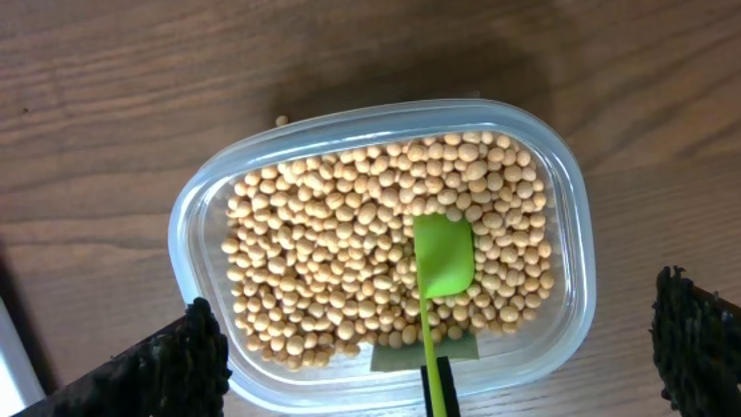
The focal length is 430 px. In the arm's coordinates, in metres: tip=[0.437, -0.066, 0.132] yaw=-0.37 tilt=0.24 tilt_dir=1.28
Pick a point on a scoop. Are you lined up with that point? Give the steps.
Scoop: pixel (443, 236)
Where the gripper would land: (427, 224)
Error right in the picture ≈ 0.006 m
Error up in the picture ≈ -0.005 m
Picture right, in the arm's axes = (cos(yaw), sin(yaw)) = (cos(-0.37), sin(-0.37)) = (0.932, -0.362)
Picture up, in the arm's axes = (-sin(yaw), cos(yaw)) = (0.362, 0.932)
Move = error right × picture right + error up × picture up = 0.006 × (0.932, -0.362) + (-0.005) × (0.362, 0.932) = (0.004, -0.007) m
Goal = tip + move = (0.437, -0.066) + (0.004, -0.007) = (0.441, -0.073) m
Distance to move = √(0.004² + (-0.007)²) = 0.008 m
Lined up (within 0.02 m)? 0.008 < 0.02, so yes
